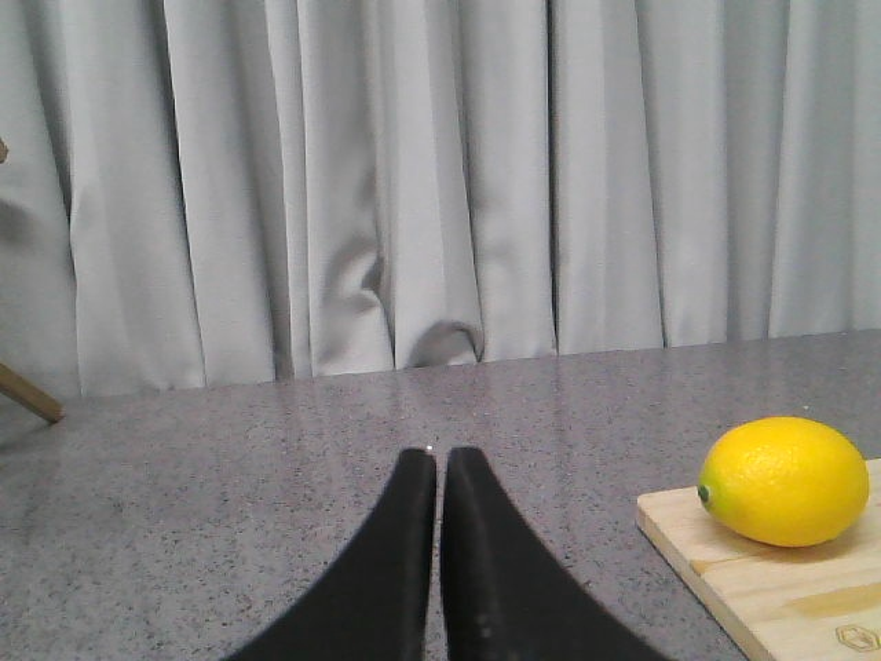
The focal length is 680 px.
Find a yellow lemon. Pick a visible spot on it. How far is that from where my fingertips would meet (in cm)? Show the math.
Where the fingertips would meet: pixel (439, 495), depth ≈ 11.6 cm
Yellow lemon: pixel (785, 481), depth ≈ 32.9 cm
Ahead = object depth − fingertip depth = 32.9 − 11.6 = 21.3 cm
Right of the fingertips ≈ 16.6 cm
Down from the fingertips ≈ 5.3 cm
Straight-line distance = √(ahead² + right² + down²) = √(21.3² + 16.6² + 5.3²) = 27.5 cm
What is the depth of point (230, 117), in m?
0.674
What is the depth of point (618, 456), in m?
0.509
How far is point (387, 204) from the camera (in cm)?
72.8
